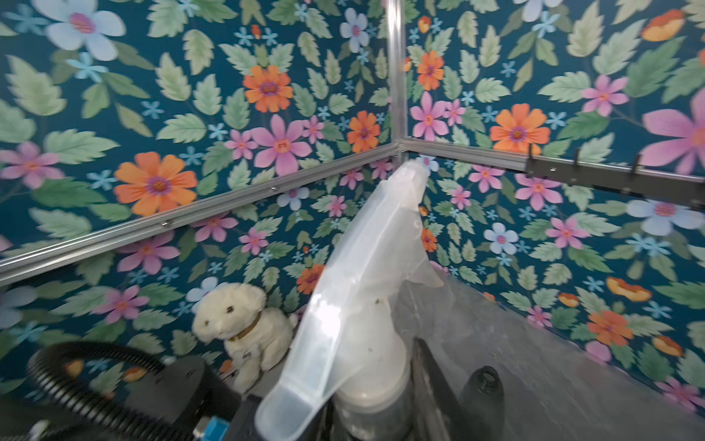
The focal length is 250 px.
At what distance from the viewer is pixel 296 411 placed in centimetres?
6.1

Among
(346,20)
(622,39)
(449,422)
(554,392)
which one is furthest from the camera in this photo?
(346,20)

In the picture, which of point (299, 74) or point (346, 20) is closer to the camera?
point (299, 74)

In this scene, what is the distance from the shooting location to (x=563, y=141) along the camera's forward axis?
0.488 metres

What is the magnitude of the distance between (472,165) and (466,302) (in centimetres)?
35.7

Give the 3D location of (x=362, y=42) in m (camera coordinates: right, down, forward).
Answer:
(-0.004, -0.422, 0.648)

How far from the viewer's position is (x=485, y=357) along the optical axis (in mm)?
566

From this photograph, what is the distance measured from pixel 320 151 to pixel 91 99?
0.409 m

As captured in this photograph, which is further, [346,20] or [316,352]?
[346,20]

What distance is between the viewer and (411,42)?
2.218 ft

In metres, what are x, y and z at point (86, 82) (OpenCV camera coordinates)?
(-0.417, -0.185, 0.371)

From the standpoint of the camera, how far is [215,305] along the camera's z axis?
536mm

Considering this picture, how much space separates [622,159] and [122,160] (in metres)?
0.859

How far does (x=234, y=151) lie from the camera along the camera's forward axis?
1.716ft

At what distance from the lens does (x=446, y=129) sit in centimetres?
67.8

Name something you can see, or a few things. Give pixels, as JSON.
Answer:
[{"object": "whitish nozzle", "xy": [362, 287]}]

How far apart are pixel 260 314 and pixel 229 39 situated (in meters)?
0.547

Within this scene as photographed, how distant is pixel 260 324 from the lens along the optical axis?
58.8 cm
